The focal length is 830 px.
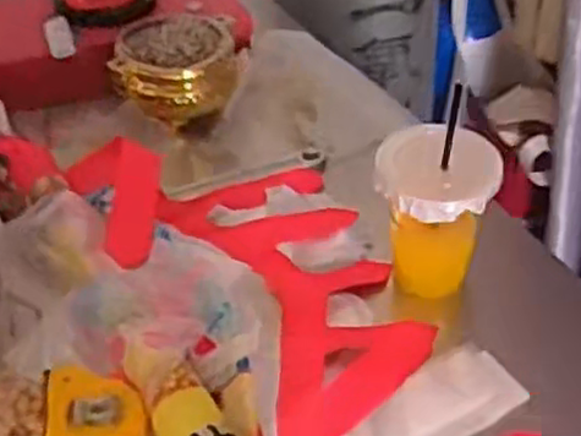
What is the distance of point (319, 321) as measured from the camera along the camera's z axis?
65.6 cm

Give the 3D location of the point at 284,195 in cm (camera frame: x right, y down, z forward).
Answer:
(-0.5, -2.1, 79.6)

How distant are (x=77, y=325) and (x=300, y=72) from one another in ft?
1.516

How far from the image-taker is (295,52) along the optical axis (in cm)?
104.3

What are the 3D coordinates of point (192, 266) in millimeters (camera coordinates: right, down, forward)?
(-78, 40, 691)

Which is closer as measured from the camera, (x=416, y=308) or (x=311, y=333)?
(x=311, y=333)

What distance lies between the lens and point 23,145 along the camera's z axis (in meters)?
0.819

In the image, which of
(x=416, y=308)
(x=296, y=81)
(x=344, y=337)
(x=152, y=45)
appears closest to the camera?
(x=344, y=337)

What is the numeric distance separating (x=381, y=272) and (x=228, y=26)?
0.344m

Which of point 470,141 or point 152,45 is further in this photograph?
point 152,45

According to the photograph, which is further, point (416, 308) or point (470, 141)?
point (416, 308)

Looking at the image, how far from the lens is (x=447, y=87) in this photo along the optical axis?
55.05 inches

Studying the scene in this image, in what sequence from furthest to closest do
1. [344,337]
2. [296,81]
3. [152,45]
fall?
[296,81], [152,45], [344,337]

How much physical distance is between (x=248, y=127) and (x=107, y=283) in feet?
1.007

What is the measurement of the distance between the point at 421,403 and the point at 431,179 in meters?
0.176

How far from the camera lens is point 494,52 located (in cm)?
144.3

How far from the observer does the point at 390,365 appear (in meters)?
0.629

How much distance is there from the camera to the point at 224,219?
0.784m

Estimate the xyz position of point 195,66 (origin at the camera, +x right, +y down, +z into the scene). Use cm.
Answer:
(-9.4, -15.1, 87.0)

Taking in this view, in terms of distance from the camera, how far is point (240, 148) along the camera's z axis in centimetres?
92.1

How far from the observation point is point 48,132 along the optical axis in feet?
3.126

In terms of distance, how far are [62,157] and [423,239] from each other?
0.418 metres

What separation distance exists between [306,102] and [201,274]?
331 mm
